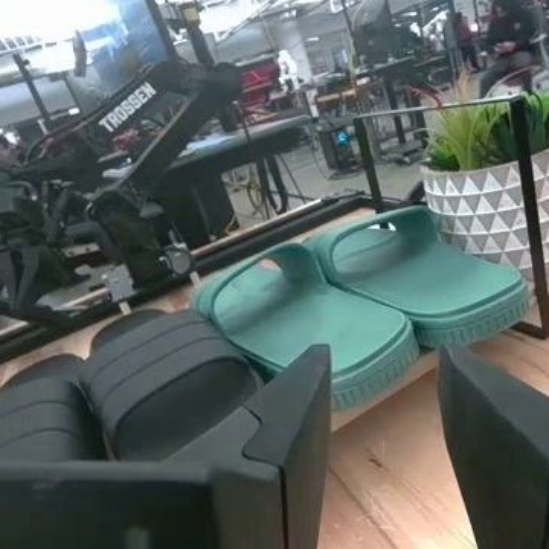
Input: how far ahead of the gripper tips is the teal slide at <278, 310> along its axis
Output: About 25cm
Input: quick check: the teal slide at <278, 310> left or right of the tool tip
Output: Left
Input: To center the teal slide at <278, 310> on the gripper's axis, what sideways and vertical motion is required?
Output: Left: 6cm, down: 10cm
